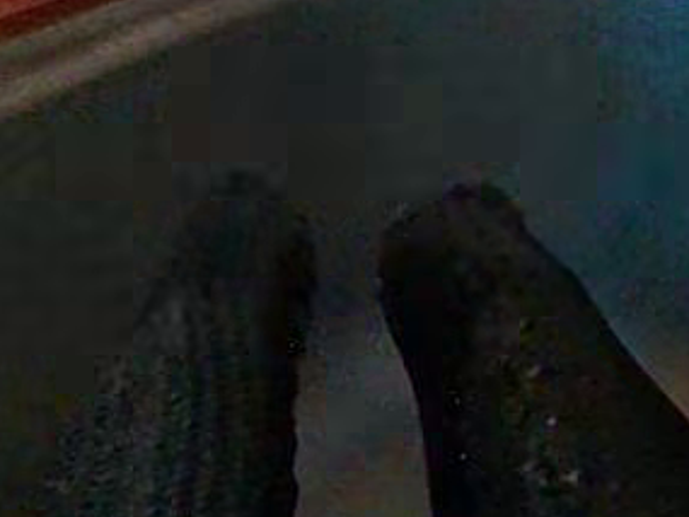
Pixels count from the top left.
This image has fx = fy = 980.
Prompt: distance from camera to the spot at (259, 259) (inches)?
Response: 3.4 inches from the camera.

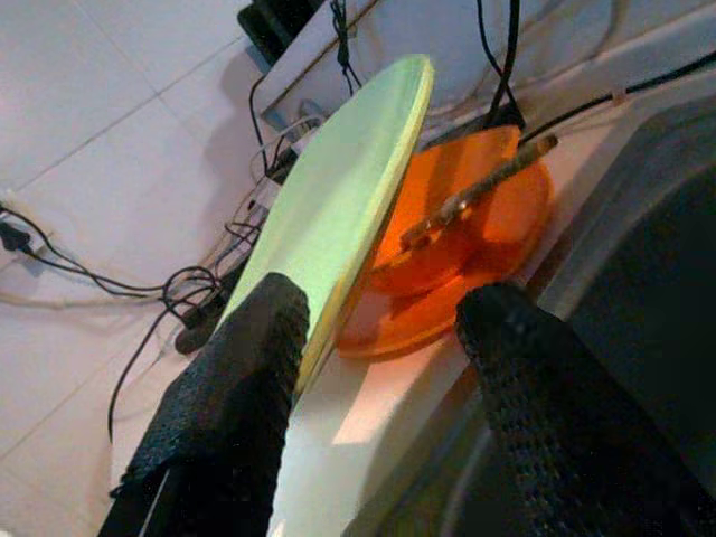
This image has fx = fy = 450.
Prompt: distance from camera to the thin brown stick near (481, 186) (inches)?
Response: 9.5 inches from the camera.

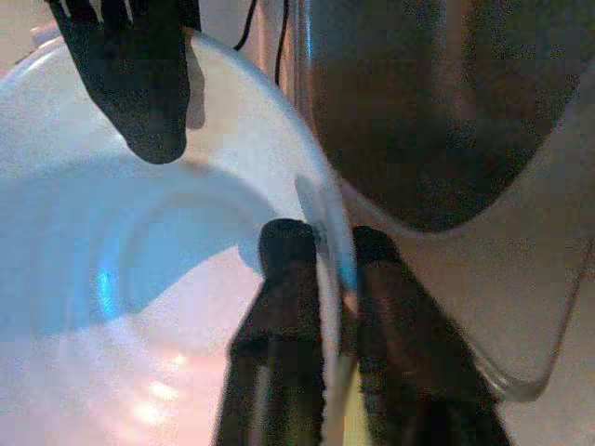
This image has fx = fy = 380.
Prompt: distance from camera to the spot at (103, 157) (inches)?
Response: 5.4 inches from the camera.

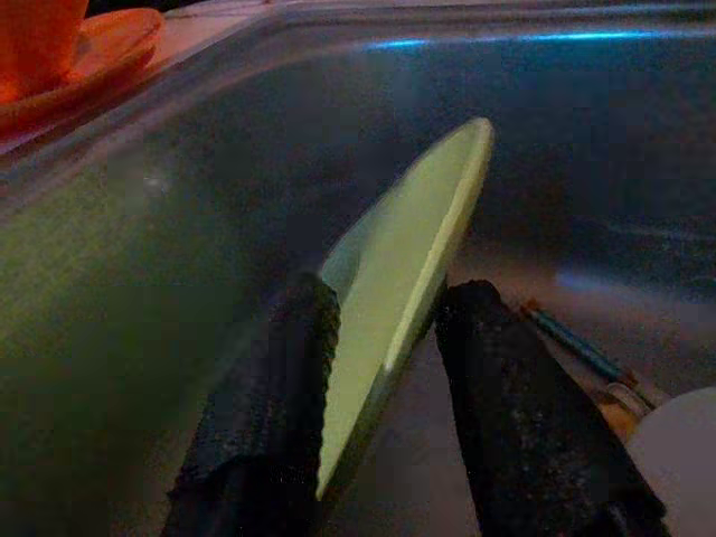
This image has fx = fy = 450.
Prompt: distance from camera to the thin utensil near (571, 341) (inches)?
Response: 11.7 inches from the camera.

